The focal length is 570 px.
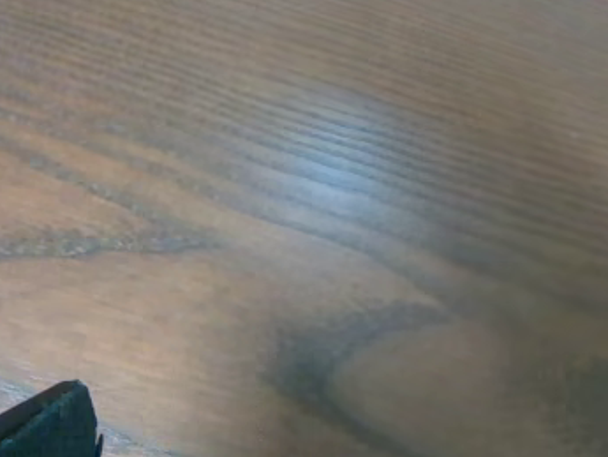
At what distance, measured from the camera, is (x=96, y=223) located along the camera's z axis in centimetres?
19.0

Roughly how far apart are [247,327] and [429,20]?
6.02 inches

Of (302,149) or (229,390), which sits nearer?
(229,390)

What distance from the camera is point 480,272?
197 millimetres

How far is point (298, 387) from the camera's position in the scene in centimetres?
17.6

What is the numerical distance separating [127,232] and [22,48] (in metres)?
0.082

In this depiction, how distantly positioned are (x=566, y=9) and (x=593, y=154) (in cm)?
7.9

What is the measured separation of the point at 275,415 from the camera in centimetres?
17.2

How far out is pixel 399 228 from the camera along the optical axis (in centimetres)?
20.1

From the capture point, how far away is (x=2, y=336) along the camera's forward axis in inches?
6.86

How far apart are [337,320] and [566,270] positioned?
0.088 m

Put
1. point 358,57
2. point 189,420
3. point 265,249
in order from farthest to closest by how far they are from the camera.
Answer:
point 358,57 > point 265,249 > point 189,420

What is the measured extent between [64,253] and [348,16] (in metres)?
0.143

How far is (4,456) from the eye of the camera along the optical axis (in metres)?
0.078

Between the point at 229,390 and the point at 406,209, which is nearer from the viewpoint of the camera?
the point at 229,390

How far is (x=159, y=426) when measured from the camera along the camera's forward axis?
16.8cm

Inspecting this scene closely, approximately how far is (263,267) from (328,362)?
0.122 feet

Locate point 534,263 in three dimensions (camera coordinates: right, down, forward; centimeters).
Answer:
(8.4, 1.3, 20.1)

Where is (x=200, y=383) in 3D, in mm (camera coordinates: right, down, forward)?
(-30, 46, 174)

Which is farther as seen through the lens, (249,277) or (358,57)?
(358,57)

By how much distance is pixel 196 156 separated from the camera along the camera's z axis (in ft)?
0.668

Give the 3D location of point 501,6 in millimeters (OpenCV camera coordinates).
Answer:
(90, -101, 250)

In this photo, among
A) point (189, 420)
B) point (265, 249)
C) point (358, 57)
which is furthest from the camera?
point (358, 57)
